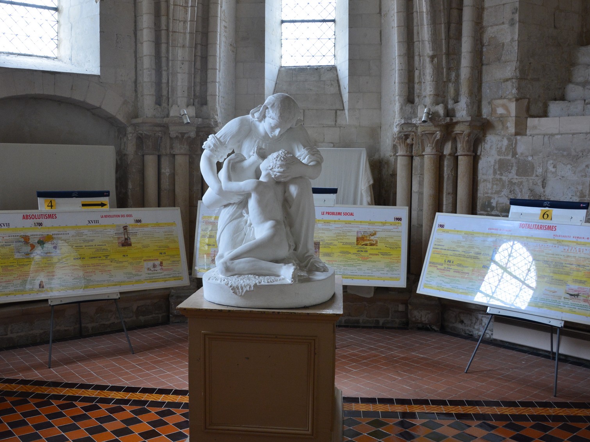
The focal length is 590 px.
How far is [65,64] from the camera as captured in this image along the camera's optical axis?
20.5 feet

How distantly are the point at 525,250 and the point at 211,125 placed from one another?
335 centimetres

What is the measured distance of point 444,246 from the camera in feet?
17.4

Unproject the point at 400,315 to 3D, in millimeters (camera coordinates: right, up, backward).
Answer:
(1104, -992, -6264)

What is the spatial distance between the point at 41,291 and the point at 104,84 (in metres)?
2.37

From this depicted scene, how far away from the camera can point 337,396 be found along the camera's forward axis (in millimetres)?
3638

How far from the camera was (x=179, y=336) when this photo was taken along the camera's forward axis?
18.6 feet

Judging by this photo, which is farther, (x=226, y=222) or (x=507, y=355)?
(x=507, y=355)

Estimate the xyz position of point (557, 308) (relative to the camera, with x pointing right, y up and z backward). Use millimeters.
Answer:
(1959, -657, -4507)

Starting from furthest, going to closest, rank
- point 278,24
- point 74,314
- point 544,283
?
point 278,24, point 74,314, point 544,283

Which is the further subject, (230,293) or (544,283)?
(544,283)

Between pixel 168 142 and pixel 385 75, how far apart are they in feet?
8.41

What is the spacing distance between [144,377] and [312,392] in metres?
2.02

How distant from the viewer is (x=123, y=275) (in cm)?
522

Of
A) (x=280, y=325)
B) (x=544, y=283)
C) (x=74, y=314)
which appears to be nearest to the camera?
(x=280, y=325)

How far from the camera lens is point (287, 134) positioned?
11.2 feet

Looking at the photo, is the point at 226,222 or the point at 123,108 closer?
the point at 226,222

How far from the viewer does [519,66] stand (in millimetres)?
5749

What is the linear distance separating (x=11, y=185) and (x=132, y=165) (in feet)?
4.15

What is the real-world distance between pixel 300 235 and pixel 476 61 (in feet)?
11.8

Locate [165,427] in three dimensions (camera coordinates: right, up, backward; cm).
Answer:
(-80, -127, -360)

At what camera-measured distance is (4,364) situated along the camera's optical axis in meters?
4.76

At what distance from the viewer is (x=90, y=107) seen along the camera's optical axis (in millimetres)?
6169
